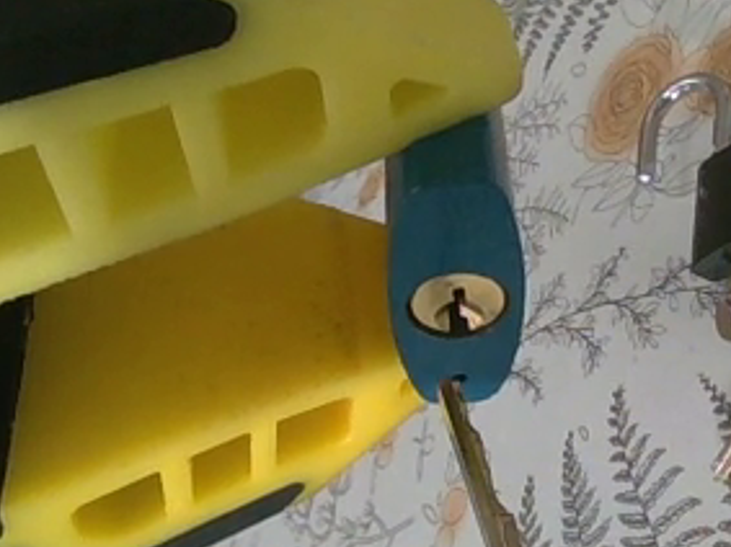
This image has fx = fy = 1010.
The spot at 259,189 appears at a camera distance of 9.7 cm.
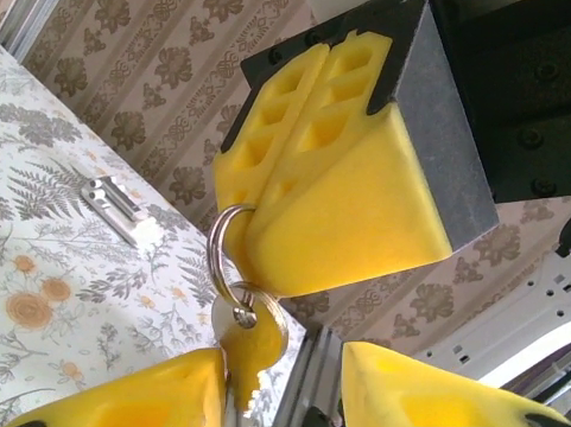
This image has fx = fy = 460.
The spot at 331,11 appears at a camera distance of 14.8 cm.
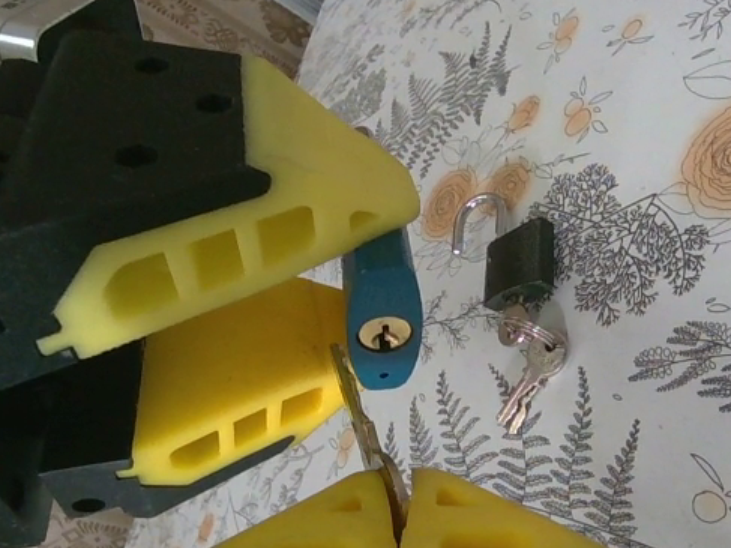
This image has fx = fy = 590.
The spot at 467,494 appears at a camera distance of 8.1 cm.
